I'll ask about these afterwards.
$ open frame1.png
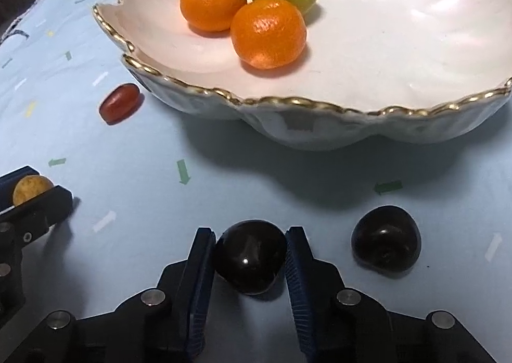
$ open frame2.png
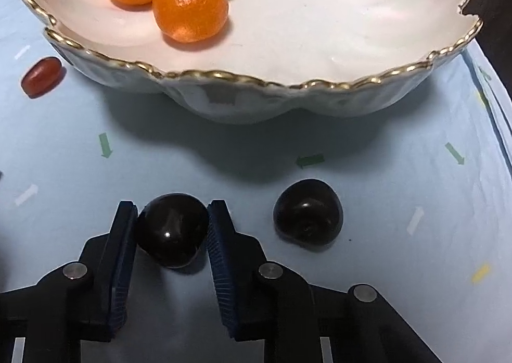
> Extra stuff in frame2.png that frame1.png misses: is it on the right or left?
right
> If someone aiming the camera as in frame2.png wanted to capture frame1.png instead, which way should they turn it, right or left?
left
